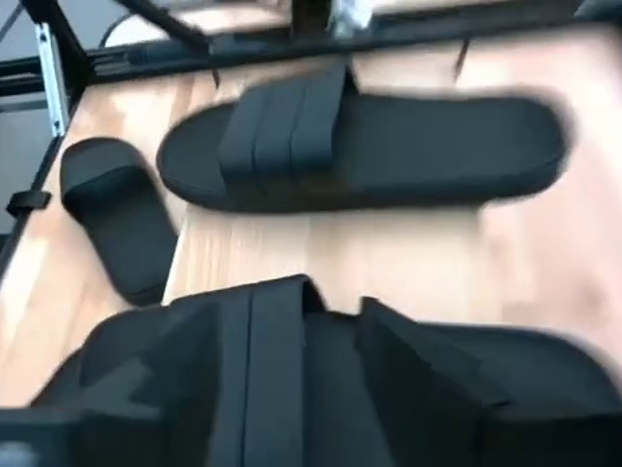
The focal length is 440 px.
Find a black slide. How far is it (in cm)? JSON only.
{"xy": [318, 146], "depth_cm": 25.4}
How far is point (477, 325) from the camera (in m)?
0.219
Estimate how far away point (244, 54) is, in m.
0.618
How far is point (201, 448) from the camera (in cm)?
8.1
